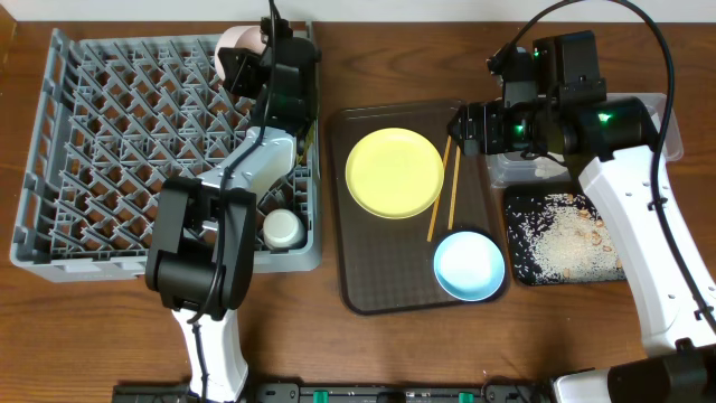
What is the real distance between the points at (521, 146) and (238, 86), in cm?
42.3
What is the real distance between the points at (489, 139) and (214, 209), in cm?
34.4
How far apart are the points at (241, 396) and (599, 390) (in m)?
0.451
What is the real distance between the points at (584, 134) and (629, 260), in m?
0.122
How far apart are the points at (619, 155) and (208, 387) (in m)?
0.545
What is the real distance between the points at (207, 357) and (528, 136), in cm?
46.2
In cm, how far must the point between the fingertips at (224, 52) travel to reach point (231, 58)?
1.7
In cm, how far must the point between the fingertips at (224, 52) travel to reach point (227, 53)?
1.9
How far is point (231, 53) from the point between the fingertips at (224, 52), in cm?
2.8
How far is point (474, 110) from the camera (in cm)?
65.2
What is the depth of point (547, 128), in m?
0.542
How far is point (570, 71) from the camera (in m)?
0.528
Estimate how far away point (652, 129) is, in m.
0.479
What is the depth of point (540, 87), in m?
0.568
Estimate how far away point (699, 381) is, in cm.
39.5
